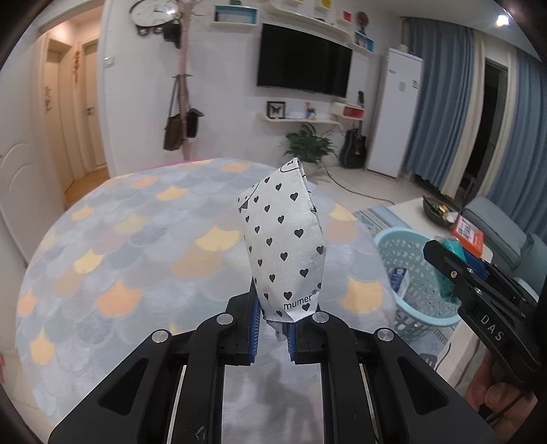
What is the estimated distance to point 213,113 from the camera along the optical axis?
1.545 m

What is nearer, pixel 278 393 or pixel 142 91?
pixel 278 393

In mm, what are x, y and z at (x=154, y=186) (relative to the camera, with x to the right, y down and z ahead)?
(-228, -77, 352)

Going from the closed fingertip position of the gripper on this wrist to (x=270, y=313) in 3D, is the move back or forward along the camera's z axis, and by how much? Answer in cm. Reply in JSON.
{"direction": "back", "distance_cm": 4.0}

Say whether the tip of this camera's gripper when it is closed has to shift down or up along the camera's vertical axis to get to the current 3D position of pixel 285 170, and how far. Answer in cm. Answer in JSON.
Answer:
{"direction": "up", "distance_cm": 5.9}

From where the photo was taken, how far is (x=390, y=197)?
2.061 meters

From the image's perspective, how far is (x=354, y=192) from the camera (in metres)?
2.032

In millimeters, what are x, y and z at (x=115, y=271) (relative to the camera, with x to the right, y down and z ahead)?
(-195, 55, 202)

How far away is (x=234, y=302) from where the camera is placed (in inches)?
3.64

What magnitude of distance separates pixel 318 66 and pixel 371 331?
2235 mm

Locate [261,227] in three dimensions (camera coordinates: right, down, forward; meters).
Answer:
(-0.005, 0.000, 0.095)

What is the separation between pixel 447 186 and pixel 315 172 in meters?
1.808

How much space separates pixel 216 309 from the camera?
0.615 ft

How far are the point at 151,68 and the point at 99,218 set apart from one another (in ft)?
5.204

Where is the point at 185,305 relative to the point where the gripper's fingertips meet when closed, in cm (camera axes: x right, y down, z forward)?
(-8.7, 4.4, 5.6)

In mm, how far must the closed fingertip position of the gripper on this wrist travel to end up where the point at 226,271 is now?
110

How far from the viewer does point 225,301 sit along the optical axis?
0.197m

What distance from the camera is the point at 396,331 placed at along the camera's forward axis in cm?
32.2

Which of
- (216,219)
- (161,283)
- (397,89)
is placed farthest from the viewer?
(397,89)

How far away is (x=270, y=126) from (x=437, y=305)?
193.9 cm

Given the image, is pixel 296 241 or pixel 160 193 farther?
pixel 160 193

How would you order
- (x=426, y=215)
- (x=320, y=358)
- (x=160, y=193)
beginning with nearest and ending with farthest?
(x=320, y=358)
(x=160, y=193)
(x=426, y=215)

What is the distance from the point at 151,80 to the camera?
3.693ft

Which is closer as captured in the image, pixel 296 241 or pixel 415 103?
pixel 296 241

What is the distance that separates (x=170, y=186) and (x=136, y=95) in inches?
59.79

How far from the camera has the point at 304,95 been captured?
1816 millimetres

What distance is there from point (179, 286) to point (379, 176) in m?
2.863
